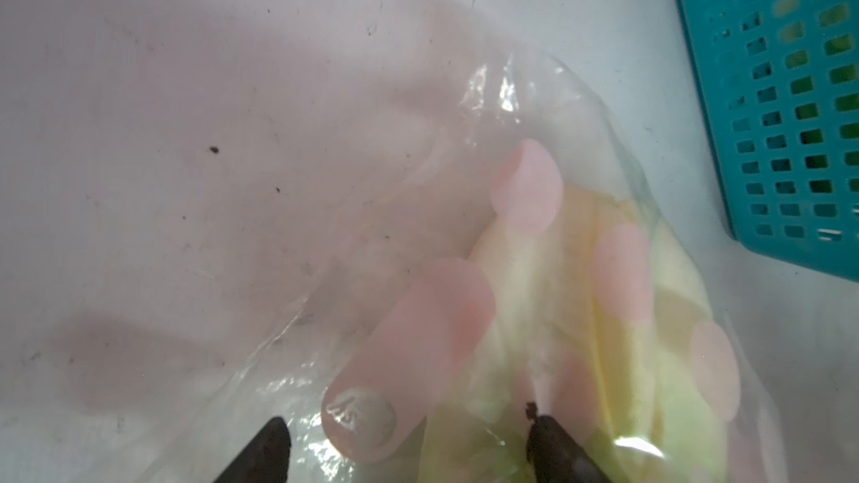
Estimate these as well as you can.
To center the gripper's aim on the teal basket at x=793, y=3, which vertical direction in the camera picture?
Up
Right or left: which way to slide the gripper toward the teal basket at x=793, y=3?
Right
Given the gripper's current pointing direction, how far ahead of the fingertips is the teal basket at x=793, y=3?
4.2 inches
